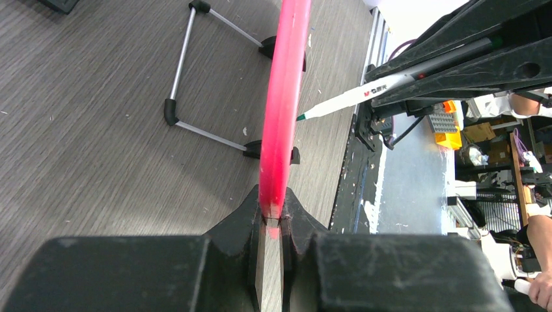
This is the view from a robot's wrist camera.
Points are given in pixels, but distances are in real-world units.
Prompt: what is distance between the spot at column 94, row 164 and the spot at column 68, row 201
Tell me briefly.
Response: Looks like 32 mm.

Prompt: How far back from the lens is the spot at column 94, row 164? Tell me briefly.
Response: About 222 mm.

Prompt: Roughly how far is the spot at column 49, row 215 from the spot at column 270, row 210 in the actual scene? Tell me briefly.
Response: Roughly 187 mm in a straight line.

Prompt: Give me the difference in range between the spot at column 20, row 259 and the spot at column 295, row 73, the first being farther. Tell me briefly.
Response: 98 mm, approximately.

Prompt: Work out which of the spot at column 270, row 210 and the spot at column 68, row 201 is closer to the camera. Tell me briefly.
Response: Going with the spot at column 270, row 210.

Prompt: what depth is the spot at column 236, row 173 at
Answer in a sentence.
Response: I'd estimate 317 mm.

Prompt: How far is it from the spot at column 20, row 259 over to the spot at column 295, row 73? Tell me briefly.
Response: Estimated: 220 mm.

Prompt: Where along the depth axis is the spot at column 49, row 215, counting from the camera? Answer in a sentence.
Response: The camera is 197 mm from the spot at column 49, row 215.

